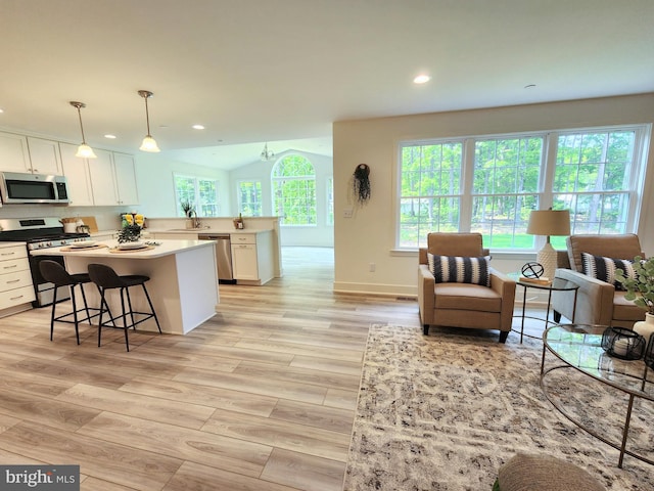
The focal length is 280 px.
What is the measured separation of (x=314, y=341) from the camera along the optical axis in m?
2.72

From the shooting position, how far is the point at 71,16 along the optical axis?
164cm

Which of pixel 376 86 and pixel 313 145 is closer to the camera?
pixel 376 86

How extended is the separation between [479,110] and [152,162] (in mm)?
6391

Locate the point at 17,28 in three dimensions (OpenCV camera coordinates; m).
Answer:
(-1.91, -1.34, 1.72)

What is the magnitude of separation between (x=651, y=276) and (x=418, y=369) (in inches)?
59.7

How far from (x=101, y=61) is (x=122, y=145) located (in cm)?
344

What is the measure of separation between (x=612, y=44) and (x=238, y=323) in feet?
13.2

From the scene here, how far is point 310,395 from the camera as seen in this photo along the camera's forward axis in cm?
195

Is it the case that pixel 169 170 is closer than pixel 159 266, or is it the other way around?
pixel 159 266

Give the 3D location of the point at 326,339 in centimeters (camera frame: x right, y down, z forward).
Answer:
(-1, 93, 277)

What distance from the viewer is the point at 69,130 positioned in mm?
3916

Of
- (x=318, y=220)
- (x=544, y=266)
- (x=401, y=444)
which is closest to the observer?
(x=401, y=444)

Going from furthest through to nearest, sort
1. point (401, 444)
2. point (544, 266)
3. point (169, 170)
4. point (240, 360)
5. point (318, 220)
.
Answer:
point (318, 220) → point (169, 170) → point (544, 266) → point (240, 360) → point (401, 444)

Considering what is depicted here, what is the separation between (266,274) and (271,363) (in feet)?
8.60

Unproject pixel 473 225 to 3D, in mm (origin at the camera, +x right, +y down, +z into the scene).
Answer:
(1982, -269, 3758)

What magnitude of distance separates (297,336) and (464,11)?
9.31 ft

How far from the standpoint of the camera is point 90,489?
131 centimetres

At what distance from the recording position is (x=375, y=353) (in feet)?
8.08

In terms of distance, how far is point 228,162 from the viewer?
845cm

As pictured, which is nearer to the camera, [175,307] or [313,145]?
[175,307]

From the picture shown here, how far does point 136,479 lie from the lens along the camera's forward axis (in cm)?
136

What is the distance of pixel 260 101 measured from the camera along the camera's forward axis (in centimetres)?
305
